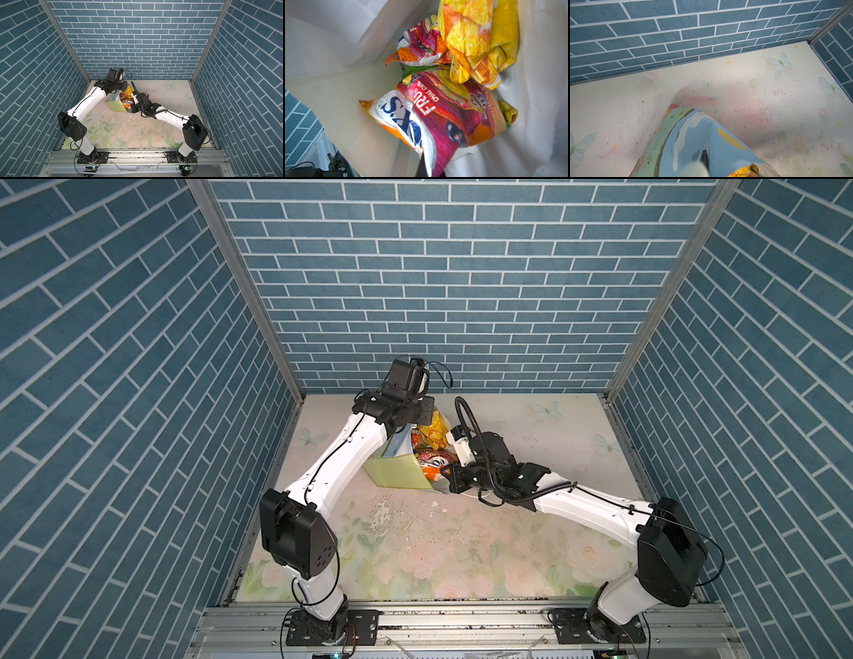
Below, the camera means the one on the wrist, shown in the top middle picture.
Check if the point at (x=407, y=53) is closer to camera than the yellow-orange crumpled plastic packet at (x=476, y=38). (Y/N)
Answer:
N.
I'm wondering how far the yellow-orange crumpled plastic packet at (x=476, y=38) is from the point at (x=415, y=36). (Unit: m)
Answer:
0.091 m.
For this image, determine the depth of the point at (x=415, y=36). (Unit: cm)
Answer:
14.0 cm.
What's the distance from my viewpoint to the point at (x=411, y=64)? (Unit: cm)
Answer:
13.9 cm.
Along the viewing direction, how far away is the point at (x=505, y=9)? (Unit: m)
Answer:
0.078 m.
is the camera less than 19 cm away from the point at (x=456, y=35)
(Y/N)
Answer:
Y.
